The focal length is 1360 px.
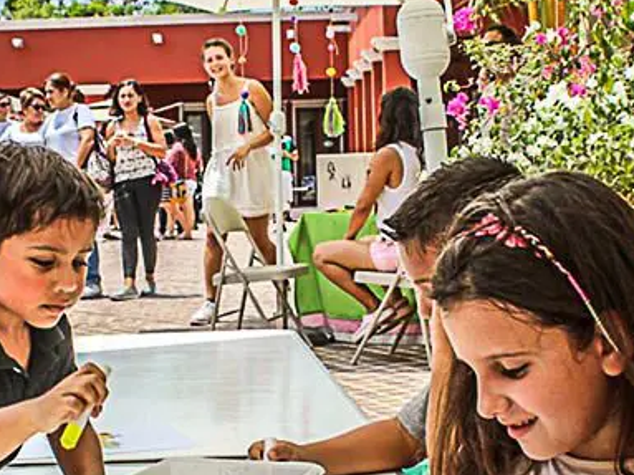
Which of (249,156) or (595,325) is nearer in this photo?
(595,325)

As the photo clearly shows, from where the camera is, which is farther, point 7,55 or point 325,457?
point 7,55

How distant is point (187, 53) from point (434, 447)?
84.9 feet

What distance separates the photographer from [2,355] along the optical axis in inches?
80.2

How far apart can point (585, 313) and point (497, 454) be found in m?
0.23

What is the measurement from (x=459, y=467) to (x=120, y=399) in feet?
4.55

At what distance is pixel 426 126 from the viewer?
271 centimetres

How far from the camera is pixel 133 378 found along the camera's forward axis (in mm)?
3123

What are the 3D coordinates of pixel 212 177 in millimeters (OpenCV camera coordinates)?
(-673, -384, 8806)

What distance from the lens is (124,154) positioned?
985cm

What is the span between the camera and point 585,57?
15.5 feet

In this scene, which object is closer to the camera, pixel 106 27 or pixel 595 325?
pixel 595 325

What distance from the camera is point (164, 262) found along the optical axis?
1457 centimetres

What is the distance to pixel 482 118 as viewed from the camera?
530 cm

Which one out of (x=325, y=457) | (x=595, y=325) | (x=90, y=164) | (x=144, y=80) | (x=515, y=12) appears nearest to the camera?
(x=595, y=325)

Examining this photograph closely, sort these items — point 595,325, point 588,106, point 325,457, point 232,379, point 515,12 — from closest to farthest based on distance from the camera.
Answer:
point 595,325 → point 325,457 → point 232,379 → point 588,106 → point 515,12

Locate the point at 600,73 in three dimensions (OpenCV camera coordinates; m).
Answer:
(0.90, -0.52, 4.48)

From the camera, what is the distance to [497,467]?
1.55 metres

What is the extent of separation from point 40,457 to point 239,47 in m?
25.1

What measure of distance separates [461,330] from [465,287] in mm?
45

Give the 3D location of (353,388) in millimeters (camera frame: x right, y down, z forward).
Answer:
(166, 688, 6232)

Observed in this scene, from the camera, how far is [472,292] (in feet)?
4.66

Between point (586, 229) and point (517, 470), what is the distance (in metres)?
0.30
